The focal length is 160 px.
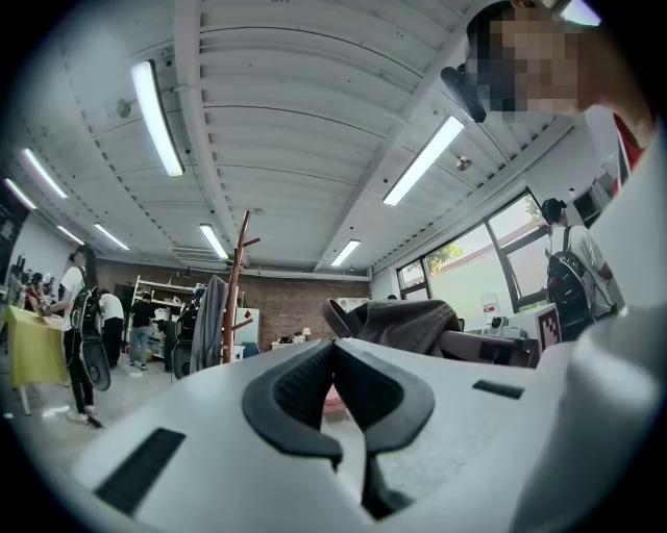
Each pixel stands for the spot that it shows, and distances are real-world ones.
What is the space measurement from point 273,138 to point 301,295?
142.60 inches

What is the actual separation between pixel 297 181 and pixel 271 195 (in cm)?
44.9

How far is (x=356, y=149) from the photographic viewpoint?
1.469m

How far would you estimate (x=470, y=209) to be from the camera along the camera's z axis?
2027mm

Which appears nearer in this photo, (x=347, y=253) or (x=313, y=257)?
(x=347, y=253)

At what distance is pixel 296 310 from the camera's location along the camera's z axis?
4028mm

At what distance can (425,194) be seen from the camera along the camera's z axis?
204.2cm

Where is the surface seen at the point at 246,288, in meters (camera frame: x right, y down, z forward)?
(-2.297, 0.644, 3.807)

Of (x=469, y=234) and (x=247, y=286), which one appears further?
(x=247, y=286)

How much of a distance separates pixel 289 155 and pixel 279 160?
13.0cm

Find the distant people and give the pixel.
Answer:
(73, 281)

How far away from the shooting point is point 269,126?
3.811 ft

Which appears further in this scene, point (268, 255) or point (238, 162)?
point (268, 255)

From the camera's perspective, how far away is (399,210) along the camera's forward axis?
2.411m

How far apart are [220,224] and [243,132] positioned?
183.4cm

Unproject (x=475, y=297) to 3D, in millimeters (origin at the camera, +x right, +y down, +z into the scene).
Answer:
(2613, 605, 2292)

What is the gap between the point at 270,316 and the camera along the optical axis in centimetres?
375.5

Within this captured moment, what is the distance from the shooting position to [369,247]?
3.537 metres
